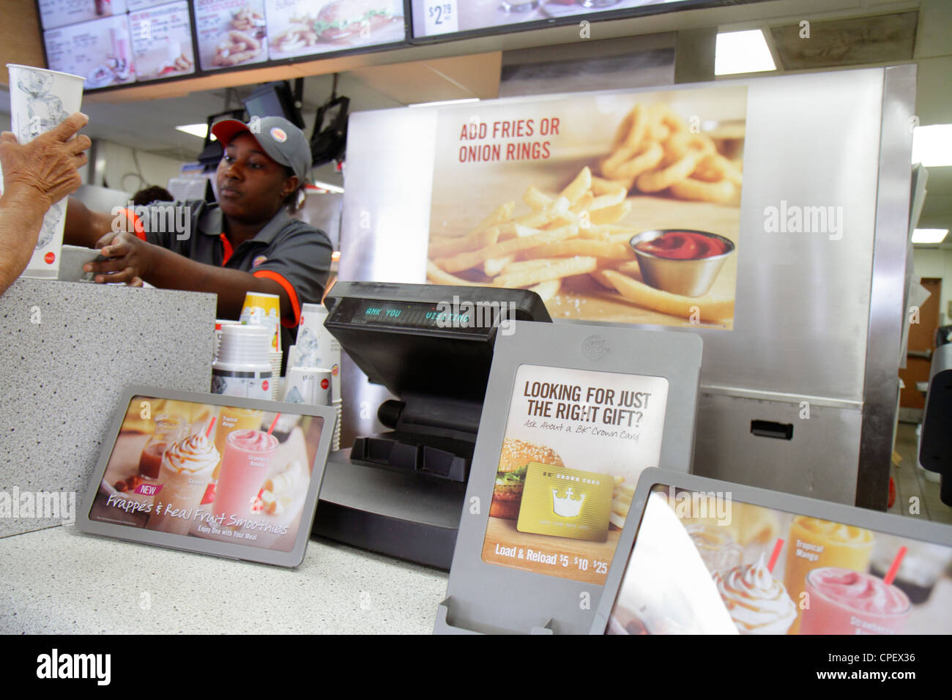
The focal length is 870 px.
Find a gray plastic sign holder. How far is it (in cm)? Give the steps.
Location: (530, 589)
Opposite edges: (476, 633), (625, 329)
Size in pixels = √((625 - 476)² + (633 - 329)²) = 339 px
Physical size ≈ 31.7 cm
Depth = focal length · physical size / size in pixels = 870 · 31.7 / 339 = 81.4 cm
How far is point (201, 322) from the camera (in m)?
1.16
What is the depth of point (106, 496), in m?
1.00
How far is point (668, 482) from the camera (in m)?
0.75
